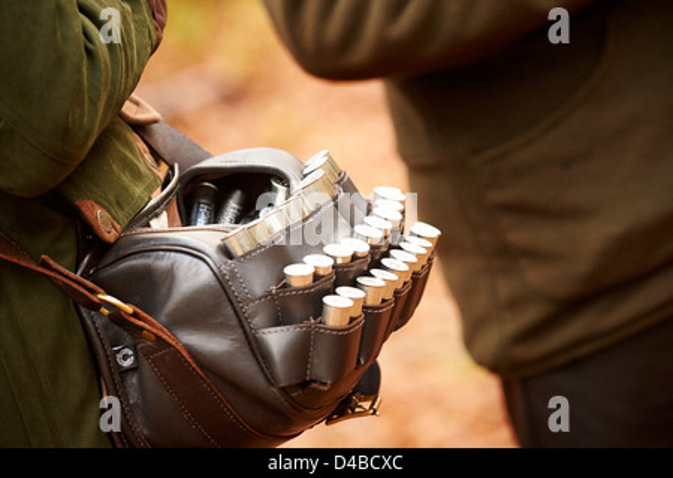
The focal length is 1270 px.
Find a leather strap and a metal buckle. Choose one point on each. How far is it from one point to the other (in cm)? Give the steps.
Leather strap: pixel (171, 144), depth ~ 93.2 cm
Metal buckle: pixel (355, 408), depth ~ 90.0 cm
Offset in the image plane ~ 23.3 cm
Depth offset = 93.2 - 90.0 = 3.2 cm
Distance = sqrt(offset in the image plane**2 + depth offset**2) = sqrt(23.3**2 + 3.2**2) = 23.5 cm
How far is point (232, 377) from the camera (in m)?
0.795
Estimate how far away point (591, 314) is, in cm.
92.0
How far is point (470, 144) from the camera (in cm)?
92.8
